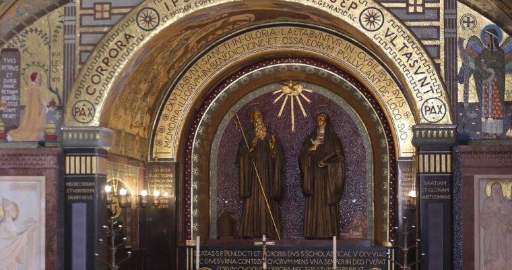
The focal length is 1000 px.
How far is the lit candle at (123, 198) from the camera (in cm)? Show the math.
Edges: (123, 187), (123, 207)
Real span: about 34.8 cm
Apparent span = 207 - 187 = 20 px
Depth = focal length * real span / apparent span = 1000 * 34.8 / 20 = 1740.0 cm
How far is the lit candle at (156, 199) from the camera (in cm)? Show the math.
Edges: (156, 190), (156, 207)
Real span: about 31.6 cm
Apparent span = 207 - 190 = 17 px
Depth = focal length * real span / apparent span = 1000 * 31.6 / 17 = 1858.8 cm
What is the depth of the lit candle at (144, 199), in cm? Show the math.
Edges: (144, 189), (143, 207)
Real span: about 32.5 cm
Apparent span = sqrt((144 - 143)^2 + (207 - 189)^2) = 18 px
Depth = focal length * real span / apparent span = 1000 * 32.5 / 18 = 1805.6 cm
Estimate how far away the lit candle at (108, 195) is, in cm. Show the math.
Edges: (108, 184), (108, 204)
Real span: about 35.0 cm
Apparent span = 204 - 184 = 20 px
Depth = focal length * real span / apparent span = 1000 * 35.0 / 20 = 1750.0 cm
